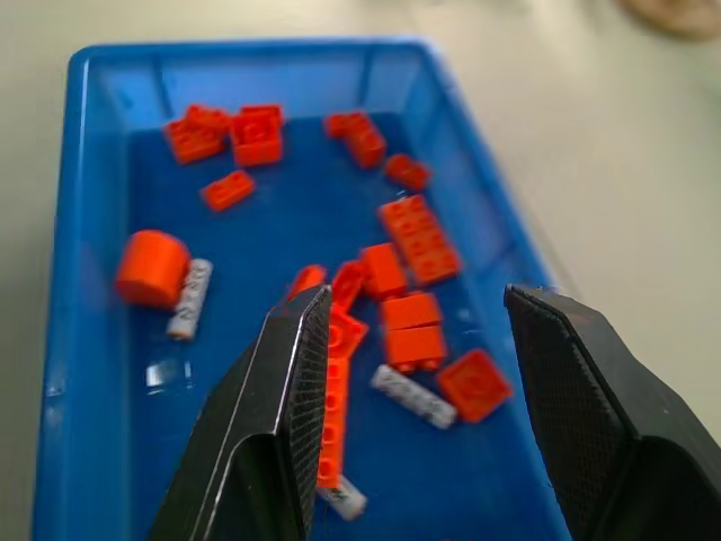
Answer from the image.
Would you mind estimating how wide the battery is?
15 mm
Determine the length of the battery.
49 mm
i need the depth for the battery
237 mm
